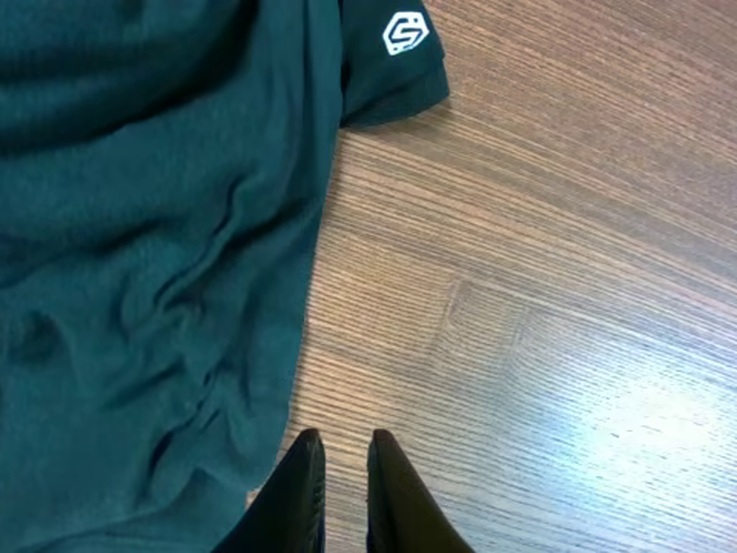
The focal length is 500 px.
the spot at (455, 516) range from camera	23 cm.
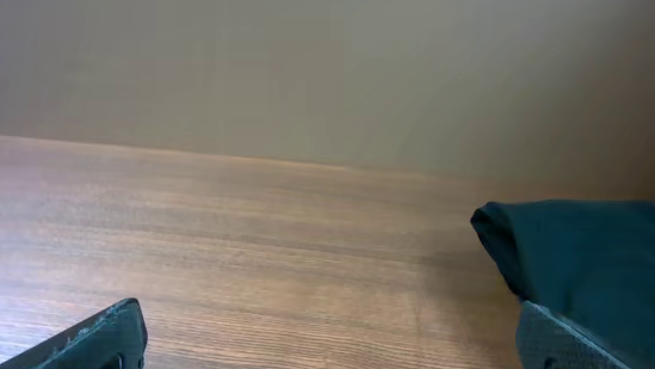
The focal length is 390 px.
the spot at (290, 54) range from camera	56 cm.
